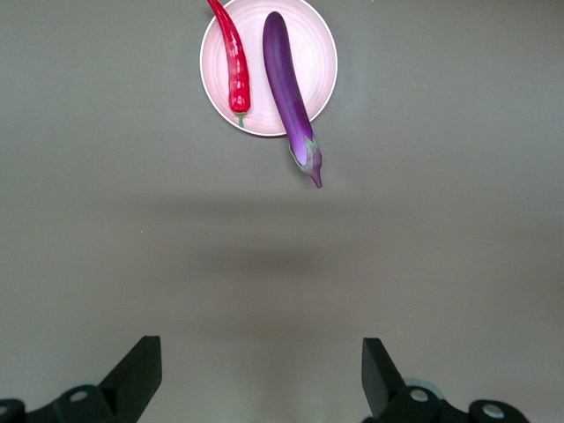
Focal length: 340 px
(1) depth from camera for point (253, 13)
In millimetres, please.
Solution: 488
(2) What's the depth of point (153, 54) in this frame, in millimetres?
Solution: 499
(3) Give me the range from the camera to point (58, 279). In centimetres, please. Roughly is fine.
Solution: 56
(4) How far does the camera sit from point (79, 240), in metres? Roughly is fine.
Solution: 0.55
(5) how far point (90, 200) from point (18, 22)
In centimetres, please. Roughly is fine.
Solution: 26
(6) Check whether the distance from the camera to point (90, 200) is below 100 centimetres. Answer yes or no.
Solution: yes
